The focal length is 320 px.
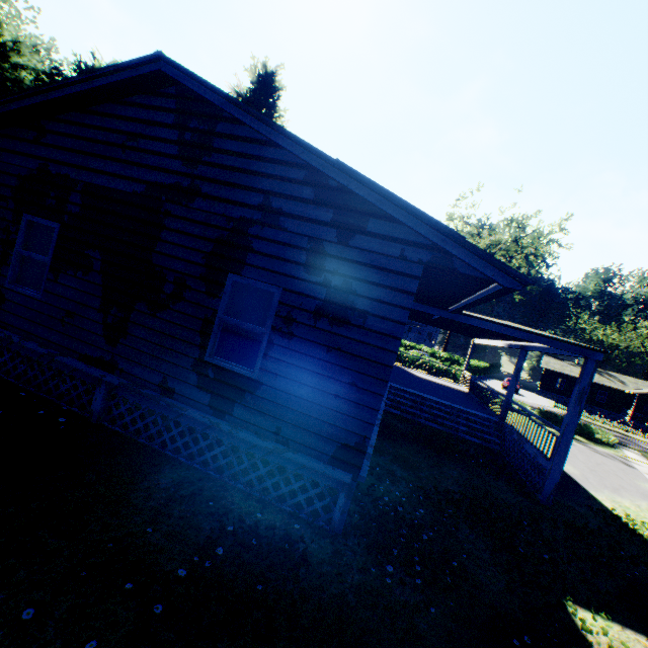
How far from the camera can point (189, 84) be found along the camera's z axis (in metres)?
5.34

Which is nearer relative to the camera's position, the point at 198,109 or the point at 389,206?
the point at 389,206

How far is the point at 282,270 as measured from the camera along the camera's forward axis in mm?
5418

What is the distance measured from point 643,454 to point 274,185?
30303mm

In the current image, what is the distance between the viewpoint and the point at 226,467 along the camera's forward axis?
5.68 meters

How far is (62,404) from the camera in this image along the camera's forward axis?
257 inches

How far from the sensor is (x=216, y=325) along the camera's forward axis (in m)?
5.67

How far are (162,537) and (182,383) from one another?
7.91 feet

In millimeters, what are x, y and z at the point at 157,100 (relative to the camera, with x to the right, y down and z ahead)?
(-3137, -4204, 6102)

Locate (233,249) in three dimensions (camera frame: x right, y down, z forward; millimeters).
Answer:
(-1579, -1296, 5645)

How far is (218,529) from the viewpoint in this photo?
14.8 feet

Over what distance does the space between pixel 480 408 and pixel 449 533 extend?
10.8 m

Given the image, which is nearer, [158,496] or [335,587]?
[335,587]

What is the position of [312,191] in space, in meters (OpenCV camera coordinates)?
(-0.19, -2.17, 5.33)

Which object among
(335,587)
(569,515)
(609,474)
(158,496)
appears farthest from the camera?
(609,474)

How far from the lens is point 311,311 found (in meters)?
5.28

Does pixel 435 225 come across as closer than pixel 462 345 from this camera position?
Yes

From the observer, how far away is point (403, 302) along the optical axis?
4.95 metres

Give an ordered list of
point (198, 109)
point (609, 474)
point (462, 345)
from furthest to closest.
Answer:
point (462, 345) > point (609, 474) > point (198, 109)

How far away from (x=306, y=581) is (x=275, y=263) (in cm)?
452

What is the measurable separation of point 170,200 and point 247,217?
1.61 m

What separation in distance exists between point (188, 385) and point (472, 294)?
5.48m

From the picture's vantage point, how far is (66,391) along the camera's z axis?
282 inches
